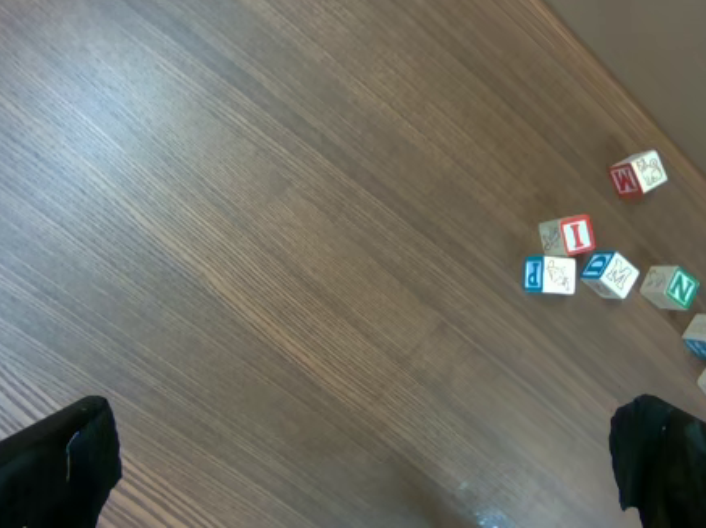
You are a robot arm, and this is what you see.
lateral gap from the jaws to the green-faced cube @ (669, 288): Right by 259 millimetres
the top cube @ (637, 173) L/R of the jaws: Right
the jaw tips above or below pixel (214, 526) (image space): Above
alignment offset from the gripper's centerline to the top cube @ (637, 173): Right by 230 millimetres and down by 78 millimetres
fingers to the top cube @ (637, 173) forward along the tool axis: 368 millimetres
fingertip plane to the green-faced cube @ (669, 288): 324 millimetres
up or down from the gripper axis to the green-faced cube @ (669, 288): Down
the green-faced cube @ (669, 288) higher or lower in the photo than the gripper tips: Higher
